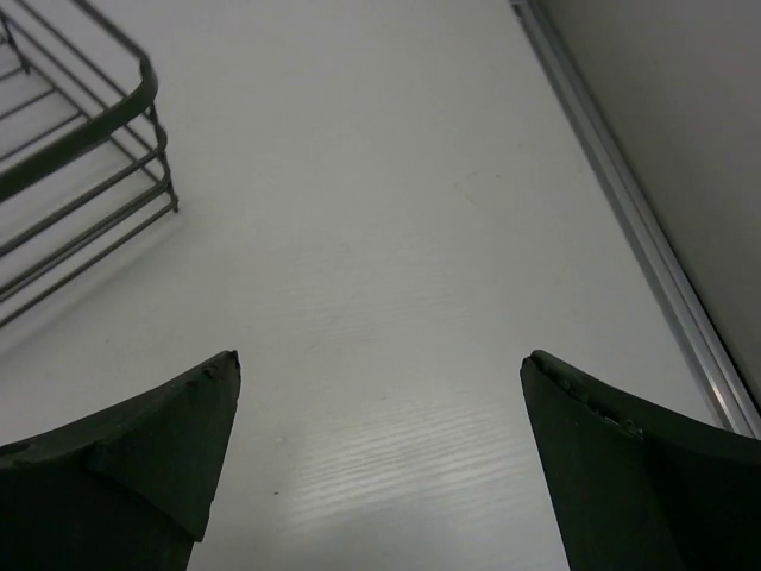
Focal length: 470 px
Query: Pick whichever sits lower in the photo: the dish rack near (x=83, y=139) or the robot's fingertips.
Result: the robot's fingertips
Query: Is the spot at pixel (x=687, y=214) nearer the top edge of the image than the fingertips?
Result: yes
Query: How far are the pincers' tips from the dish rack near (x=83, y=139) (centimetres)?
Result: 14.9 centimetres
